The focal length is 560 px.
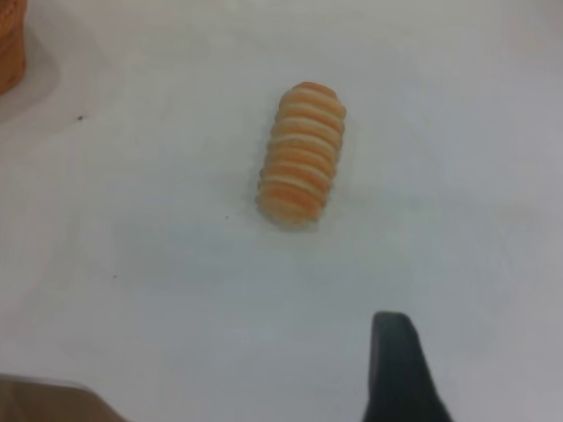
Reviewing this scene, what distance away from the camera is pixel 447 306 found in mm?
447

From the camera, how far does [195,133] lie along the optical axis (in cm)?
52.6

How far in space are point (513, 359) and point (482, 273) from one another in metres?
0.071

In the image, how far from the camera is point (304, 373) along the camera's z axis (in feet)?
1.365

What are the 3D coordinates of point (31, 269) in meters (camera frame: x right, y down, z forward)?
(-0.200, 0.047, 0.450)

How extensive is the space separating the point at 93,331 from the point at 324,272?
0.608 feet

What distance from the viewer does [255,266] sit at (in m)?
0.459

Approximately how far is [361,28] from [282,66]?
0.103m

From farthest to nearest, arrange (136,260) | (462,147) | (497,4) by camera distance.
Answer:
(497,4)
(462,147)
(136,260)

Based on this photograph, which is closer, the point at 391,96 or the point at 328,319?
the point at 328,319

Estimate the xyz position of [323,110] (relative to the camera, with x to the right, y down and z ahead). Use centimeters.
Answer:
(3.7, -8.9, 49.5)

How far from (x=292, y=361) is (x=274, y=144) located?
18.1 centimetres

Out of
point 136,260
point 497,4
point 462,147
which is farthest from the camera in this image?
point 497,4

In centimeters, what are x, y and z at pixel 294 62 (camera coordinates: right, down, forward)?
(1.4, -15.4, 57.8)

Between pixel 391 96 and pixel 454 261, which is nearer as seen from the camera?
pixel 454 261

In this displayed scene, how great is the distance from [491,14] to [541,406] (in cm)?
42.1

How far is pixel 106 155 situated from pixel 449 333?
1.088 feet

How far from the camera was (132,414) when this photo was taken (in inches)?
15.65

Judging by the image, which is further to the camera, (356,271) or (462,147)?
(462,147)

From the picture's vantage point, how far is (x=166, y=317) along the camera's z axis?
1.424 feet

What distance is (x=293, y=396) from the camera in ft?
1.336

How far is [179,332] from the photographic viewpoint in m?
0.428

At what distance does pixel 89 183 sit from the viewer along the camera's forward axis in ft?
1.618
